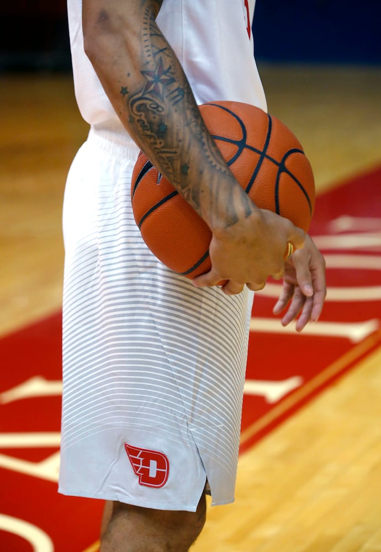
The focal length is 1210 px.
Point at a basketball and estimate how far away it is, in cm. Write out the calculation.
Location: (250, 168)
Edges: (142, 237), (296, 139)
Apparent size = sqrt((296 - 142)^2 + (237 - 139)^2) = 183 px
True size ≈ 23.6 cm
Distance from the camera = focal length * true size / apparent size = 1210 * 23.6 / 183 = 156.0 cm
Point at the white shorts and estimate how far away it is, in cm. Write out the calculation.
Location: (142, 354)
Edges: (92, 130), (175, 508)
Apparent size = sqrt((175 - 92)^2 + (508 - 130)^2) = 387 px
True size ≈ 52.6 cm
Distance from the camera = focal length * true size / apparent size = 1210 * 52.6 / 387 = 164.5 cm
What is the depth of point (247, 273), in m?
1.454
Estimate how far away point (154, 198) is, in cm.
155.9
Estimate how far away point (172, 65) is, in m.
1.462
